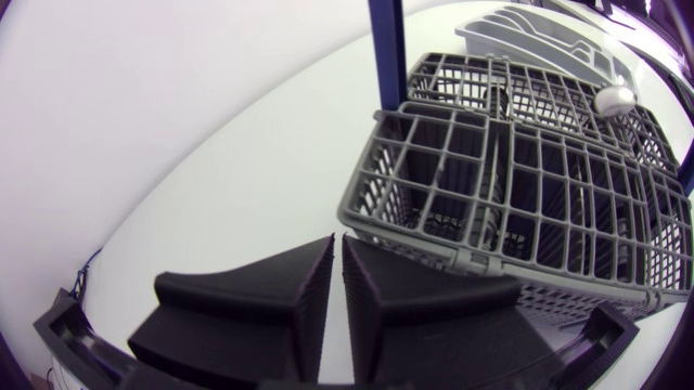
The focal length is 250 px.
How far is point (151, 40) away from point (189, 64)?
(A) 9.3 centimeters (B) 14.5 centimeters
(A) 9.3 centimeters
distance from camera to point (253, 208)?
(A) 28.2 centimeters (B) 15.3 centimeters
(A) 28.2 centimeters
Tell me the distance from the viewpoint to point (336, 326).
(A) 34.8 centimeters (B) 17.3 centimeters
(B) 17.3 centimeters
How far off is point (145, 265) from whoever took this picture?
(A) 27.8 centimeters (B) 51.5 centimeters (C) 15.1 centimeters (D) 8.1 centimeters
(A) 27.8 centimeters
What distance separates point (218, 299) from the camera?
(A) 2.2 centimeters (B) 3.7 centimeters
(B) 3.7 centimeters
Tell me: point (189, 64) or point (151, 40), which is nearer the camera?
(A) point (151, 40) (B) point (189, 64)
(A) point (151, 40)
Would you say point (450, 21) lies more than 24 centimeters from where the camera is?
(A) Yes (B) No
(A) Yes
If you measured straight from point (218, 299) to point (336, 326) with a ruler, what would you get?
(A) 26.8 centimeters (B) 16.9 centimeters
(B) 16.9 centimeters
